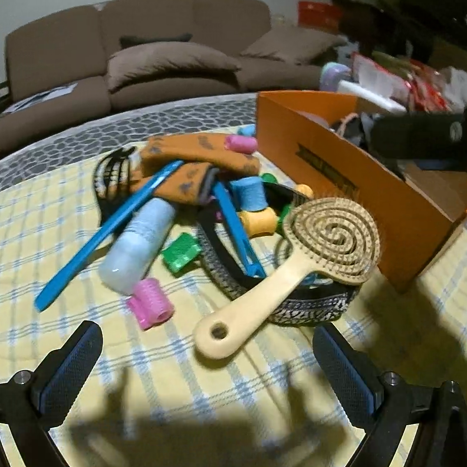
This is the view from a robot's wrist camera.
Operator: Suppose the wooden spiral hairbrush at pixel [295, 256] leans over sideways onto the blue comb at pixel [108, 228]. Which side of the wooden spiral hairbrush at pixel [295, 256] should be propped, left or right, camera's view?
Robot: Left
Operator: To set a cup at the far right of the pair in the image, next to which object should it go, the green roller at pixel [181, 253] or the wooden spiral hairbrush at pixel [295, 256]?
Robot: The wooden spiral hairbrush
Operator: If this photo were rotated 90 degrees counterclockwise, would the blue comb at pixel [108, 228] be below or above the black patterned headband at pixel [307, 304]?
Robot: Below
